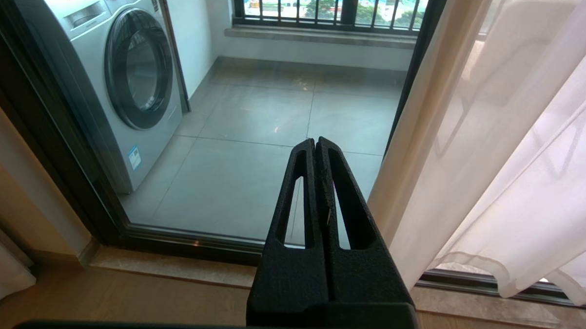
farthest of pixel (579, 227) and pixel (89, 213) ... Pixel (89, 213).
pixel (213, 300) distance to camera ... 107.9 cm.
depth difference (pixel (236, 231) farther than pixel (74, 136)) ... 36.9 cm.
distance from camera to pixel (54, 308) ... 102.2 cm.
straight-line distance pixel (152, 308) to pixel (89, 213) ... 37.9 cm.
